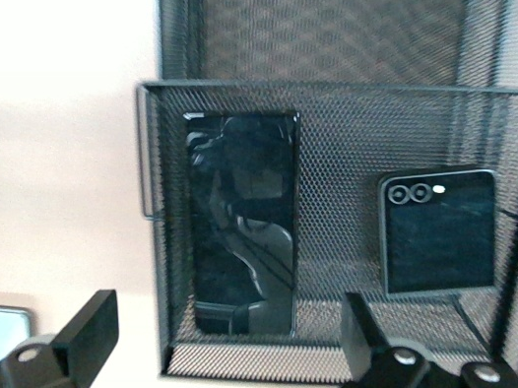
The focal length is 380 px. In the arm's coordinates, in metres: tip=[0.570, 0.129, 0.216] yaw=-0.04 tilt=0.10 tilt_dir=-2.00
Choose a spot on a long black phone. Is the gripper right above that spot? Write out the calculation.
Long black phone: at (243, 222)
Going straight down, the gripper lands at: (245, 228)
Offset right in the image ≈ -0.001 m
Offset up in the image ≈ 0.004 m
Image right, in the arm's axes = (cos(yaw), sin(yaw)) = (cos(-0.04), sin(-0.04)) = (0.999, -0.040)
Image up, in the arm's axes = (-sin(yaw), cos(yaw)) = (0.040, 0.999)
Move = offset right · image right + offset up · image up = -0.001 · (0.999, -0.040) + 0.004 · (0.040, 0.999) = (-0.001, 0.004) m
Target = tip + move = (0.570, 0.129) + (-0.001, 0.004) = (0.569, 0.133) m
Length of the move = √((-0.001)² + 0.004²) = 0.004 m
Lined up (within 0.02 m)? 0.004 < 0.02, so yes
